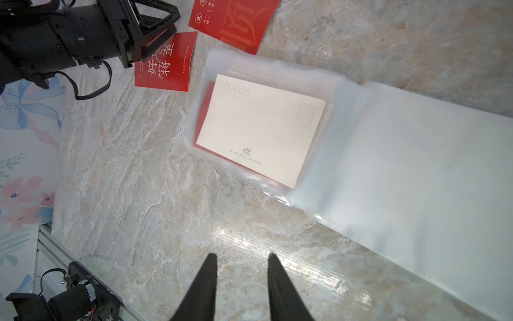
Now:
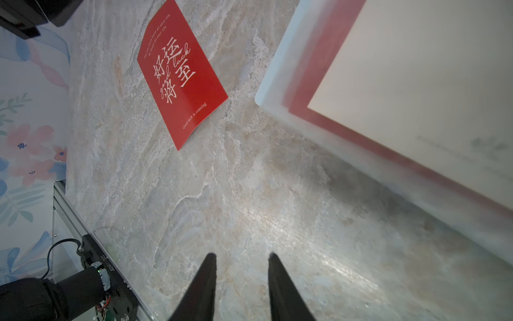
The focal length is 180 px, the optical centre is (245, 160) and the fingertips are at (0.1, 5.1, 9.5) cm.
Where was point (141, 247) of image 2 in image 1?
[121, 253]
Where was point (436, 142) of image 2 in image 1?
[235, 151]
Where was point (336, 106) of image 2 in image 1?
[206, 141]
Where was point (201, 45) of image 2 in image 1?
[154, 114]
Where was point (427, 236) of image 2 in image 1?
[255, 192]
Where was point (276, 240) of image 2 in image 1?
[202, 215]
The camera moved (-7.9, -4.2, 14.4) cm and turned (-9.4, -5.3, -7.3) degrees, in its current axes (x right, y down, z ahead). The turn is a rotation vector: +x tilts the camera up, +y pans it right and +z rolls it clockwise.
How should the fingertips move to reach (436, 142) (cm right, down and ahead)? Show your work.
Match in image 1: (235, 151)
Lens distortion: small
With the camera's turn undone = (235, 151) rotated by (9.4, 5.3, 7.3) degrees = (255, 121)
Disparity in x = 255 - 436 = -181 px
Pixels from centre = 255 - 245 = 10 px
Depth = (focal length * move right - pixels from centre * move ahead) / disparity = (180 * (-7.9) - 10 * 14.4) / (-181) = (-1422 - 144) / (-181) = -1566 / (-181) = 8.7 cm
Right of the camera = (x - centre x) * depth / focal length = (436 - 245) * 8.7 / 180 = 9.2 cm
Down from the camera = (y - centre y) * depth / focal length = (142 - 160) * 8.7 / 180 = -0.9 cm
From the fingertips = (right, down, depth) - fingertips = (9.2, -0.9, 8.7) - (0.1, 5.1, 9.5) = (9.1, -6.0, -0.8) cm
Between the fingers? no
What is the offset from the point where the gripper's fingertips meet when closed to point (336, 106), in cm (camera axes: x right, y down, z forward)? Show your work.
Match in image 1: (206, 141)
Lens distortion: small
With the camera's turn undone = (206, 141) rotated by (9.4, 5.3, 7.3) degrees = (227, 107)
Disparity in x = 227 - 336 = -109 px
Pixels from centre = 227 - 245 = -18 px
Depth = (focal length * move right - pixels from centre * move ahead) / disparity = (180 * (-7.9) - (-18) * 14.4) / (-109) = (-1422 - (-259.2)) / (-109) = -1162.8 / (-109) = 10.7 cm
Right of the camera ~ 5.5 cm
Down from the camera ~ -3.0 cm
From the fingertips = (right, down, depth) - fingertips = (5.5, -3.0, 10.7) - (0.1, 5.1, 9.5) = (5.4, -8.1, 1.2) cm
Between the fingers? no
